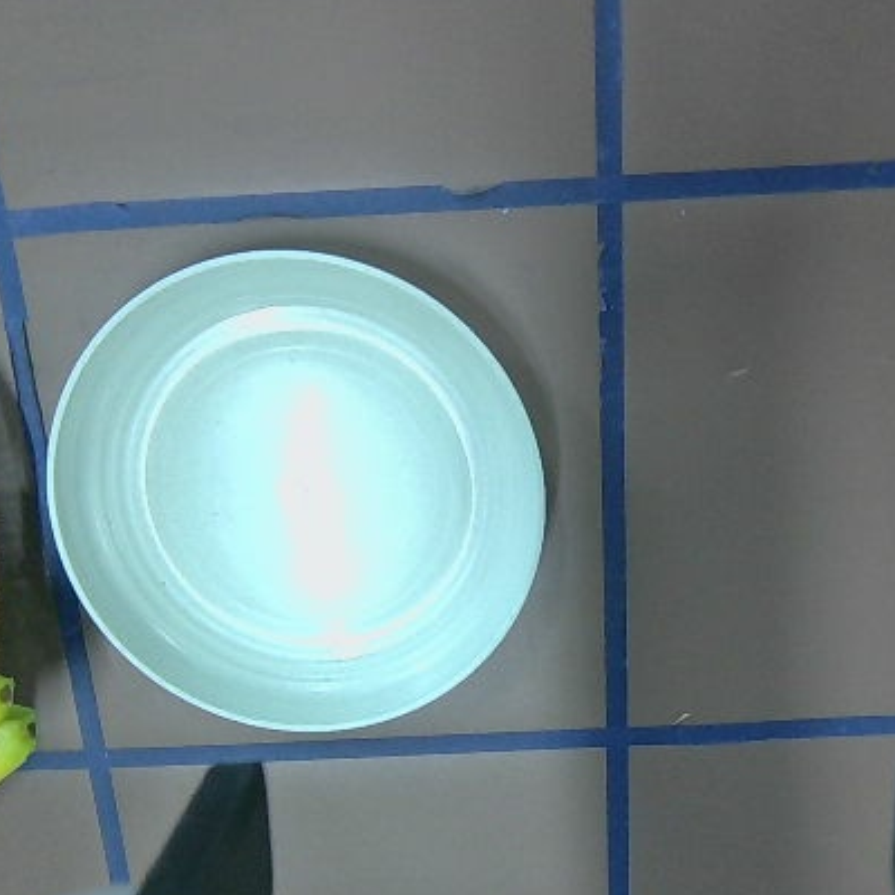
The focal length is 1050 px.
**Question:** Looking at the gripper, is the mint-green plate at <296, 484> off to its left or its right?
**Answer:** Left!

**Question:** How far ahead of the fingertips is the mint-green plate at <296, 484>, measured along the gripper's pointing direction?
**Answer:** About 27.2 cm, forward only.

